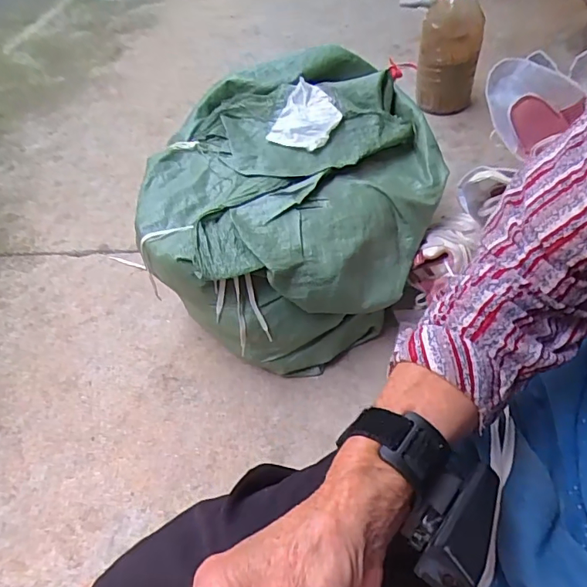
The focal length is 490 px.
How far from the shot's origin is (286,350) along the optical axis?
2.712 ft

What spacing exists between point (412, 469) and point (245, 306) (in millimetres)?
533

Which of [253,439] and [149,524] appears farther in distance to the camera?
[253,439]

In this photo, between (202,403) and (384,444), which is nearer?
(384,444)

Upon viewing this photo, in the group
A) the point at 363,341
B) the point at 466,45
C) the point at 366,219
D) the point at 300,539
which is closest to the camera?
the point at 300,539

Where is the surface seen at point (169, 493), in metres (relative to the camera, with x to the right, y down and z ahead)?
(-0.194, 0.314, 0.771)

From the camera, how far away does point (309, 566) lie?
0.21 m

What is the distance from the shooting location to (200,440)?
0.83 meters

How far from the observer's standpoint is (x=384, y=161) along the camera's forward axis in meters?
0.92

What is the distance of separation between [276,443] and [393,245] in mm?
389

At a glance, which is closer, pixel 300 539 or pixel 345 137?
pixel 300 539

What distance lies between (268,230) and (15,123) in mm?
1391

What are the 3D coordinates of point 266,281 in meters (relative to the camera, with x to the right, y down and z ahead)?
(-0.041, -0.018, 0.751)

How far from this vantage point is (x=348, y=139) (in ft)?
3.06

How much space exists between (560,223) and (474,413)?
0.395ft

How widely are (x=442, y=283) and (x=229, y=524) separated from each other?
61.8cm

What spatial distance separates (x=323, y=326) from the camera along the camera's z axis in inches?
32.59

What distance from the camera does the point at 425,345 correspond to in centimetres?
29.9

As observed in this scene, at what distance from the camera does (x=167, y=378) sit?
0.92m

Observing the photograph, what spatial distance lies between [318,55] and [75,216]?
740 mm

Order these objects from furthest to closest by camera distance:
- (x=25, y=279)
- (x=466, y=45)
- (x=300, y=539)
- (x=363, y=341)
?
(x=466, y=45) → (x=25, y=279) → (x=363, y=341) → (x=300, y=539)

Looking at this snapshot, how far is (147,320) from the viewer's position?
3.334 feet

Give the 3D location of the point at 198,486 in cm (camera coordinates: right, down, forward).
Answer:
(-15.0, 30.7, 78.0)
